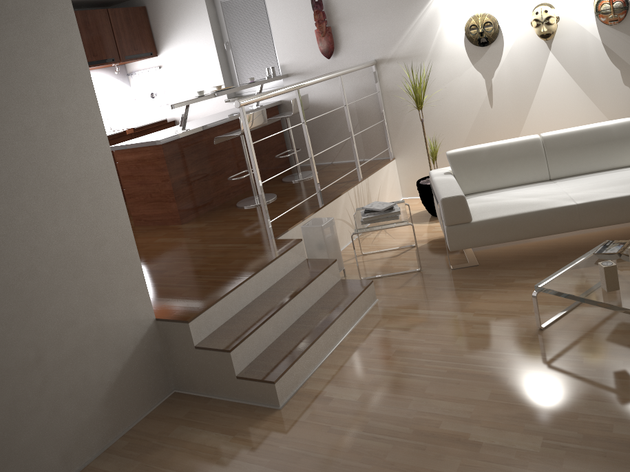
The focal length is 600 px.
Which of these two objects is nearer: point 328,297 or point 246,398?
point 246,398

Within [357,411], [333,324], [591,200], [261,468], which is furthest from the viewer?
[591,200]

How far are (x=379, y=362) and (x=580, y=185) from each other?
2063 millimetres

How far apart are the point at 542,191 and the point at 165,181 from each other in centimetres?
315

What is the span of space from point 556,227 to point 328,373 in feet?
6.11

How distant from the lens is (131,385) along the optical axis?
3.40m

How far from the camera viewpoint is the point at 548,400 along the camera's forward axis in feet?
9.38

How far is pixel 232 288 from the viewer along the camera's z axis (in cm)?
371

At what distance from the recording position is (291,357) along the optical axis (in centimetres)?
341

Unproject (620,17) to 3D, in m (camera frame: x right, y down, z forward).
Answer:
(2.51, -1.78, 4.73)

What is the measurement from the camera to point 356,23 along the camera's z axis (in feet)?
19.4

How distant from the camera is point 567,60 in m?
5.09

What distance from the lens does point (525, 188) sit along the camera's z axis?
453 cm

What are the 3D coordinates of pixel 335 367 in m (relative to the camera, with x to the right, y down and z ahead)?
(0.12, 0.72, 3.51)

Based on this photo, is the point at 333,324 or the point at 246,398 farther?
the point at 333,324

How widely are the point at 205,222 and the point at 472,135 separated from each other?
2.67 metres

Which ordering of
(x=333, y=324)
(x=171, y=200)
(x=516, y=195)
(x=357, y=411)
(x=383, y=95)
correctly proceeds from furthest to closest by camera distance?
(x=383, y=95)
(x=171, y=200)
(x=516, y=195)
(x=333, y=324)
(x=357, y=411)

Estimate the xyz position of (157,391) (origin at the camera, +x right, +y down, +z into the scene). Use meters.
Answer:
(-0.88, 0.85, 3.55)

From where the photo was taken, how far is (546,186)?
14.7 feet

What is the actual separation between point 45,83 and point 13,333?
1176 mm

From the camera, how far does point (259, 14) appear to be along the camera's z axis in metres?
6.62

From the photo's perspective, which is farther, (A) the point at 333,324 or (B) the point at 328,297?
(B) the point at 328,297

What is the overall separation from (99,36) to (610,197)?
554 centimetres
